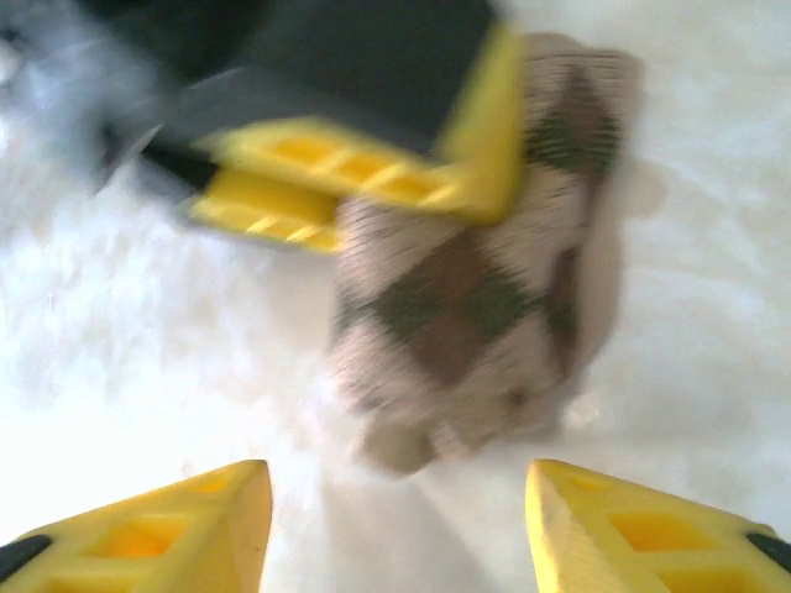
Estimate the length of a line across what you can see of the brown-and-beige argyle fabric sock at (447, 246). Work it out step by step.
Actual size ≈ 6.0 cm
Opposite edges: (339, 223), (577, 275)
Apparent size = √((577 - 339)² + (275 - 223)²) = 244 px
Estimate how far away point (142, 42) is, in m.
0.06
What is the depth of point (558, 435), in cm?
12.2
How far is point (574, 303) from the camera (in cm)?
12.2
